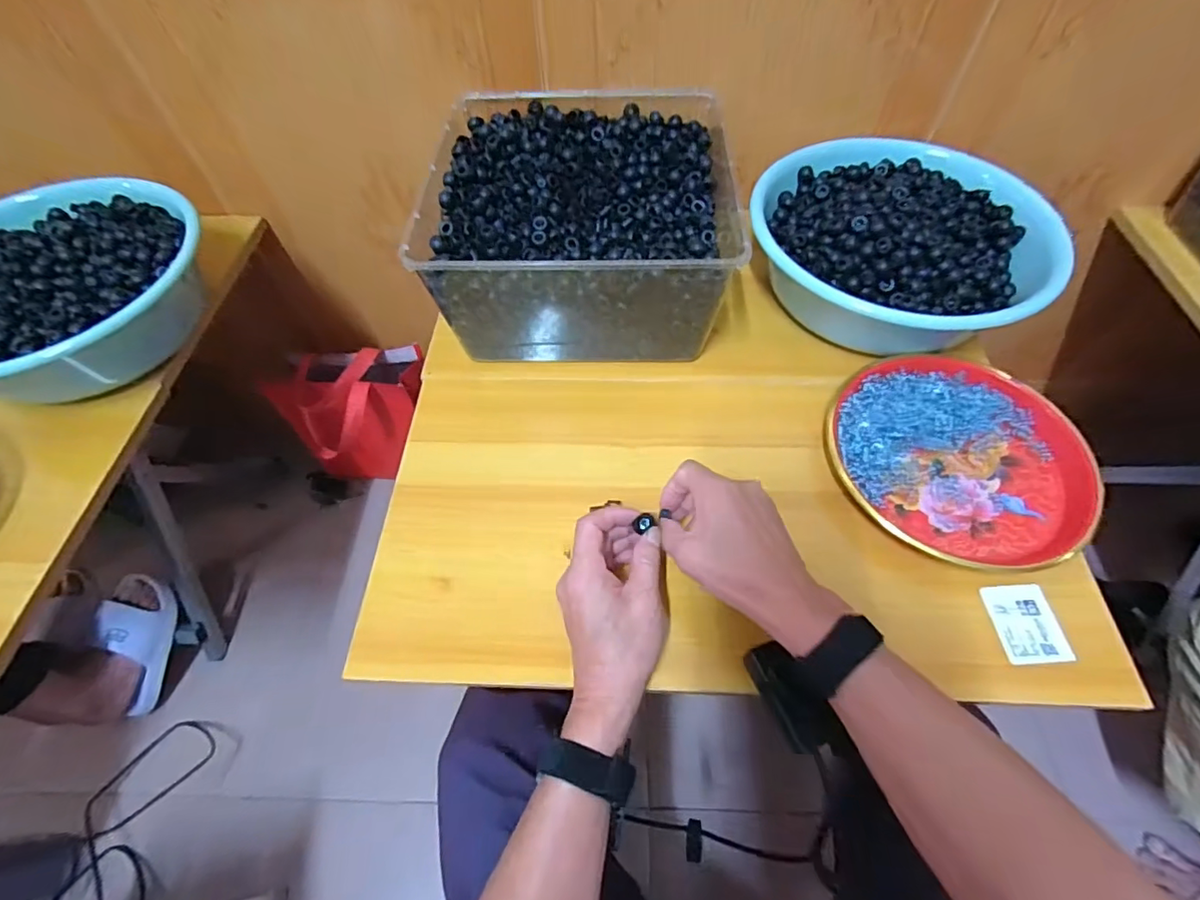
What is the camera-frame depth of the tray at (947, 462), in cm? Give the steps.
Edges: (828, 459), (1097, 460)
Real span parallel to the image plane ≈ 24.2 cm
Span in the image = √((1097 - 828)² + (460 - 459)²) = 269 px
Focal length ≈ 530 px
Depth = focal length × real span / span in the image = 530 × 24.2 / 269 = 47.7 cm
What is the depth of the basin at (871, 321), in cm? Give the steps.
Edges: (757, 242), (1074, 244)
Real span parallel to the image plane ≈ 34.0 cm
Span in the image = √((1074 - 757)² + (244 - 242)²) = 317 px
Depth = focal length × real span / span in the image = 530 × 34.0 / 317 = 56.8 cm
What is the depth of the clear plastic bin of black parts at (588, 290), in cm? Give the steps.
Edges: (399, 246), (749, 246)
Real span parallel to the image plane ≈ 38.2 cm
Span in the image = 749 - 399 = 350 px
Depth = focal length × real span / span in the image = 530 × 38.2 / 350 = 57.8 cm
